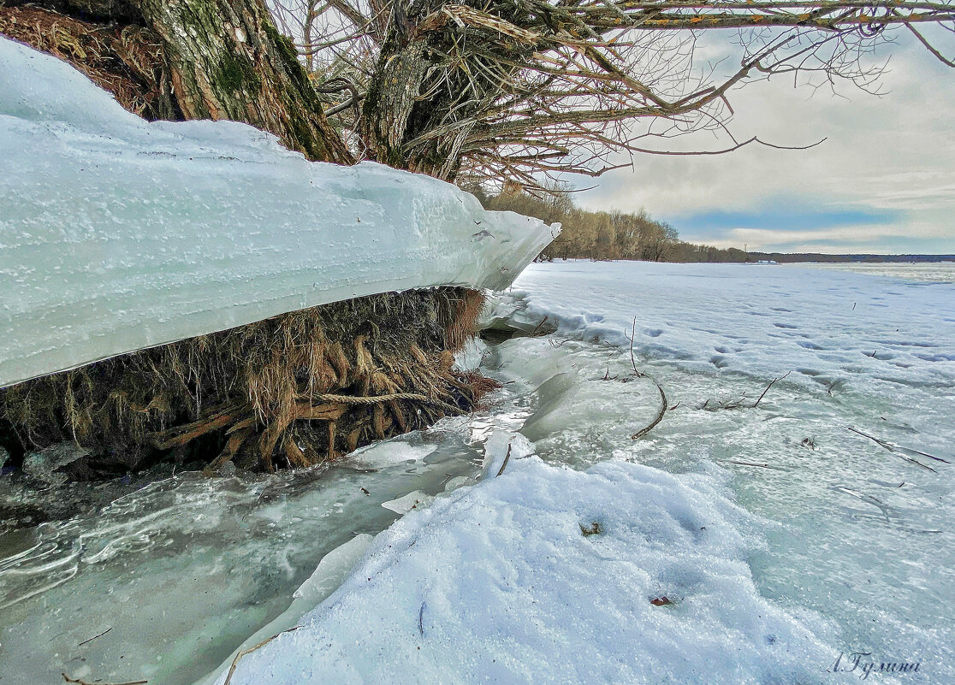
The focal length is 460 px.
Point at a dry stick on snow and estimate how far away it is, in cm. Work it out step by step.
Position in the image: (897, 447)
Edge pixels: (848, 428), (950, 463)
Apparent span = √((950 - 848)² + (463 - 428)²) = 108 px
True span ≈ 50.0 cm
Distance = focal length · true span / apparent span = 460 · 50.0 / 108 = 213.0 cm
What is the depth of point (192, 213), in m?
1.688
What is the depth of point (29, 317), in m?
1.411
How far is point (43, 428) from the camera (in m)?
2.326
